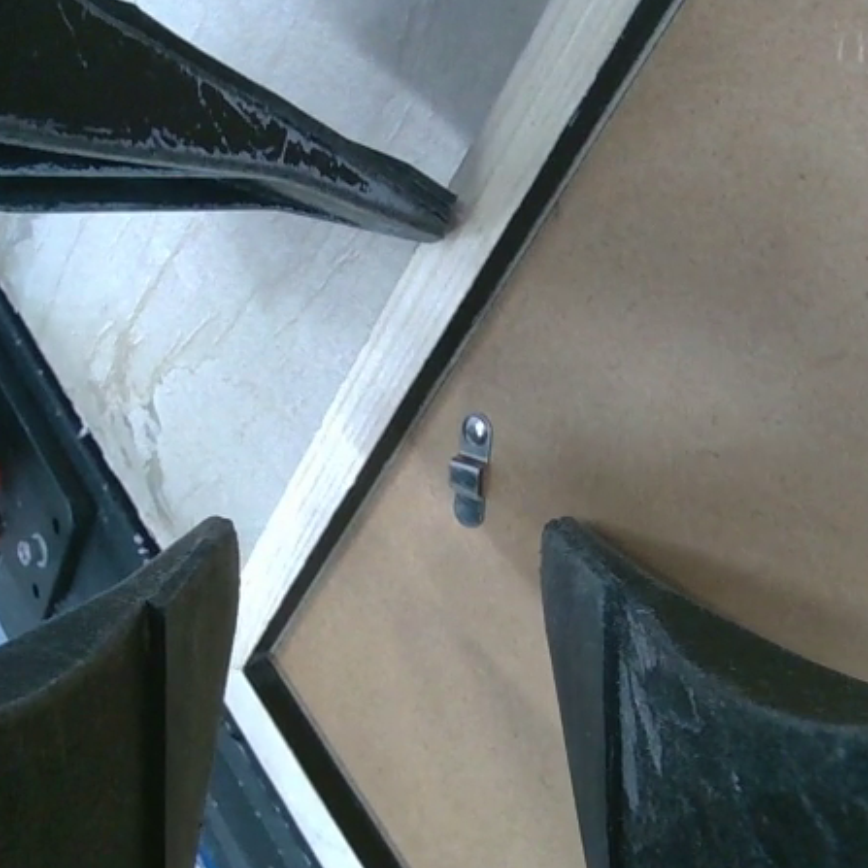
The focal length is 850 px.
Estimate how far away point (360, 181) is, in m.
0.124
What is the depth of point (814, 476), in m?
0.124
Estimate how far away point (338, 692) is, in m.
0.212
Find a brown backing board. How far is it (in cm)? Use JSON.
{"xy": [832, 366], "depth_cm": 12.0}
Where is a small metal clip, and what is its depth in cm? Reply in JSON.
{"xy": [470, 463], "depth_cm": 16.8}
